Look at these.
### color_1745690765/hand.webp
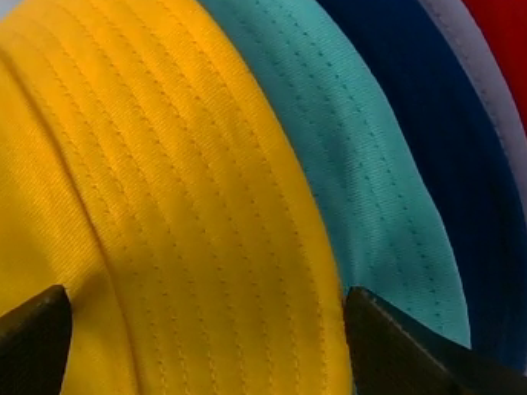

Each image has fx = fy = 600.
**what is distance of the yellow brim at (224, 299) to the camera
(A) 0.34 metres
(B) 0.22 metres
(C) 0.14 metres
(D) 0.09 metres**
C

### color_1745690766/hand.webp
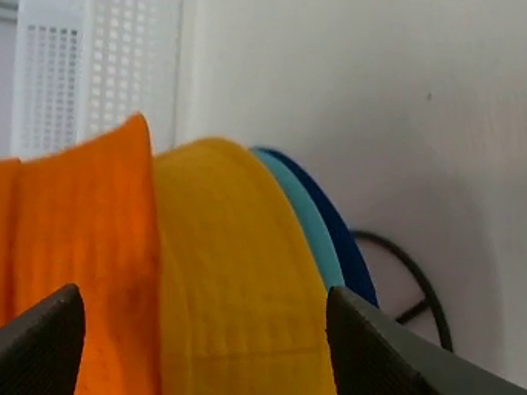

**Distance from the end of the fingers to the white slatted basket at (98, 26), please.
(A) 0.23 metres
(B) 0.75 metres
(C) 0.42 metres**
C

